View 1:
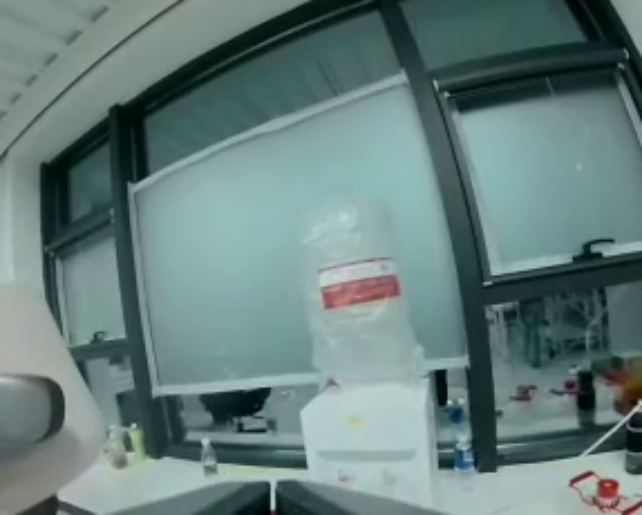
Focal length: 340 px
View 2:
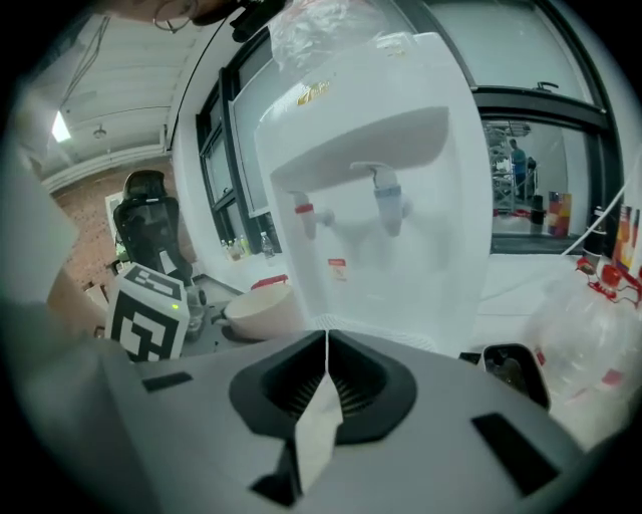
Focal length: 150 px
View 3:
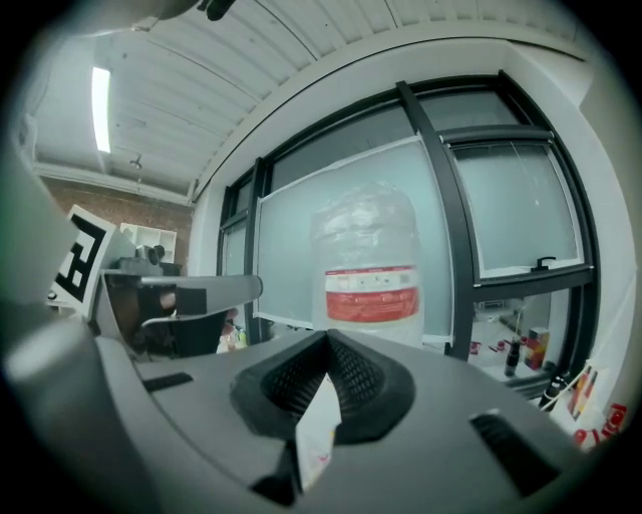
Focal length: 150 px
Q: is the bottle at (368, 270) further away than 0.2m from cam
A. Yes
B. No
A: A
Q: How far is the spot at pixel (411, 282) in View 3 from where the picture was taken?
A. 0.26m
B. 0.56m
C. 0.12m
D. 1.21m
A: A
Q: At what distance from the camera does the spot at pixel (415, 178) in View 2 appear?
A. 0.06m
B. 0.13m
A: B
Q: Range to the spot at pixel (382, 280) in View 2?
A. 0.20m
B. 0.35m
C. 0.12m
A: A
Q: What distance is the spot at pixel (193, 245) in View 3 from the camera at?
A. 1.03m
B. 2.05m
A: B
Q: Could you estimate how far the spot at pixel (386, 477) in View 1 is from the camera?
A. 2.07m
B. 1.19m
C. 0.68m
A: C
